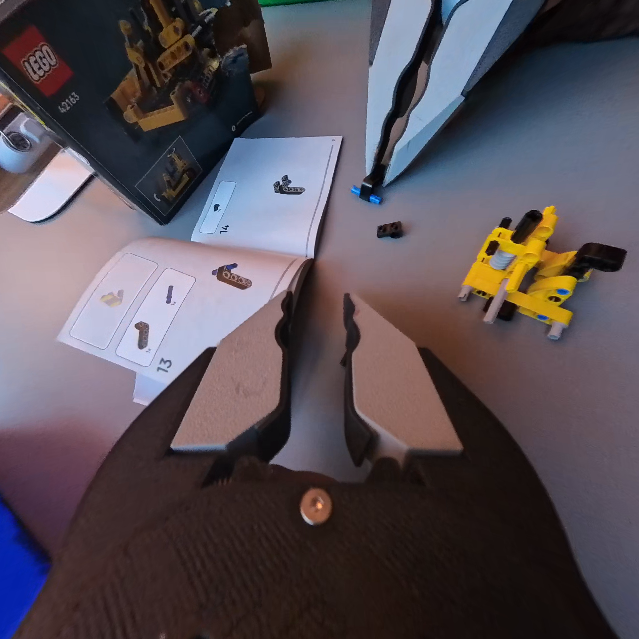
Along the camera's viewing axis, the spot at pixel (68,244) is 240mm out.
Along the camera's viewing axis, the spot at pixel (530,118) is 200mm out.
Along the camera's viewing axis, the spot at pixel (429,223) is 185mm out.
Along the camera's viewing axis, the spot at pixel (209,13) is 178mm out.
